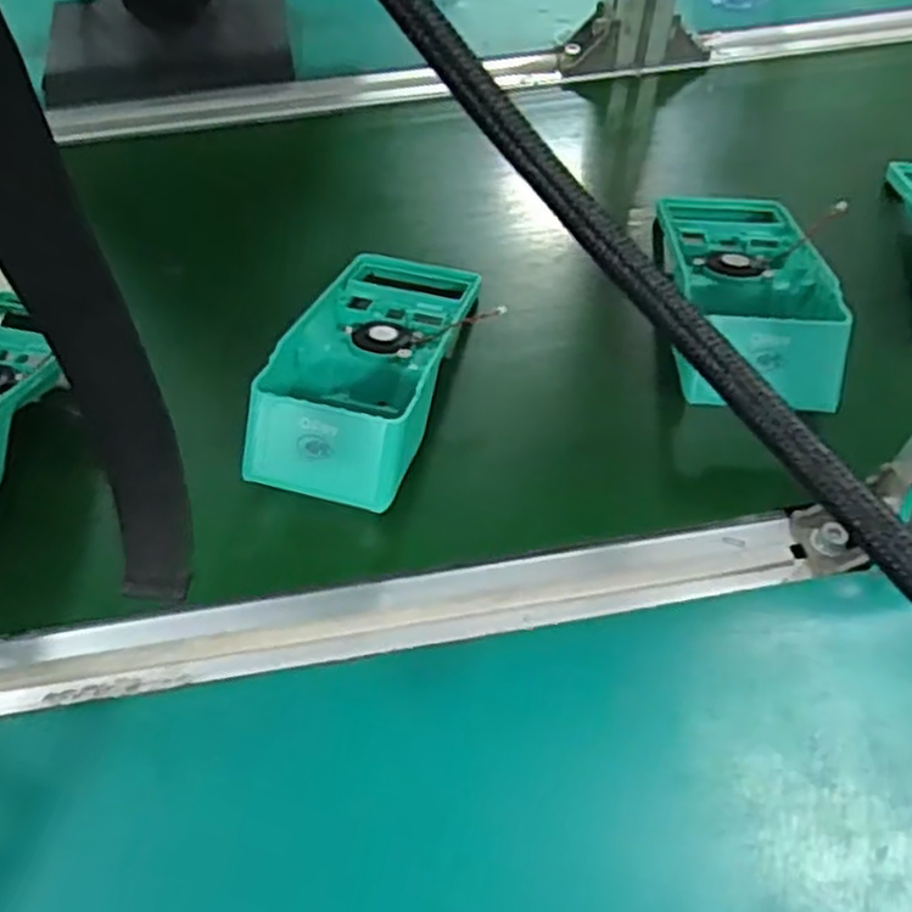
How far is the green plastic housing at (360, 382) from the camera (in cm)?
45.9
